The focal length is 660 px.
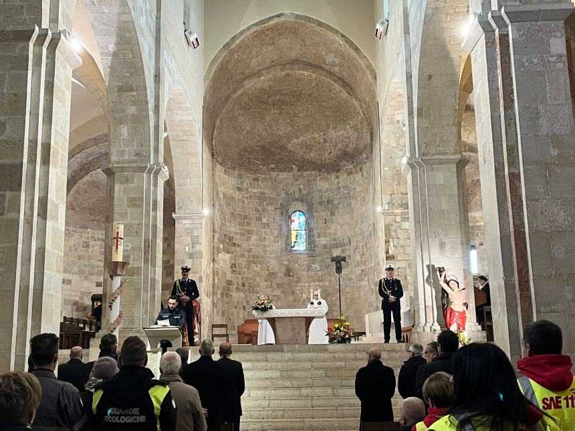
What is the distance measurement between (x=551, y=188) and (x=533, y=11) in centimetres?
192

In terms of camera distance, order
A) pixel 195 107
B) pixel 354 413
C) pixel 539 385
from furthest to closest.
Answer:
pixel 195 107, pixel 354 413, pixel 539 385

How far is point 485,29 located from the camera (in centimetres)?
723

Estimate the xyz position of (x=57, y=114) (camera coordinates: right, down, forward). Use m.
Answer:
(-2.59, -1.14, 7.46)

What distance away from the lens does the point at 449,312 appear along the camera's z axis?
446 inches

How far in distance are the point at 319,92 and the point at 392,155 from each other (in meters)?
4.98

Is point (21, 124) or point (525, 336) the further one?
point (21, 124)

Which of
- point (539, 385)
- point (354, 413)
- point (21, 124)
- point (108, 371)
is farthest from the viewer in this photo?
point (354, 413)

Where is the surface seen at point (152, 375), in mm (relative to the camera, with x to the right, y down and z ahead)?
(-720, 854, 3523)

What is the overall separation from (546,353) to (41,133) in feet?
19.5

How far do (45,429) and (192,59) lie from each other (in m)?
15.0

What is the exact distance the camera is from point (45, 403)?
3.40 meters

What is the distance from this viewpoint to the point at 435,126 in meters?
13.1

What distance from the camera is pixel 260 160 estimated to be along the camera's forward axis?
23.0 metres

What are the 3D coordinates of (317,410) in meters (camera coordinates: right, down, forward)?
(0.43, 2.75, 9.33)

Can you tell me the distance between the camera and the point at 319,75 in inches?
846

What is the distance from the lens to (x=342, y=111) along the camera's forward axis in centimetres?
2228

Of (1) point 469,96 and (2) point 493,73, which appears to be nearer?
(2) point 493,73

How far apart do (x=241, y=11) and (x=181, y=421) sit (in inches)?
663

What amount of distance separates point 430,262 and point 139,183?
5.78m

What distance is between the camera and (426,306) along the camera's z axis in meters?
12.6

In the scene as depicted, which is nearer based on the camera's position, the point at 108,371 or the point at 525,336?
the point at 525,336

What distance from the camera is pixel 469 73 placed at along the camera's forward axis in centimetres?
1598
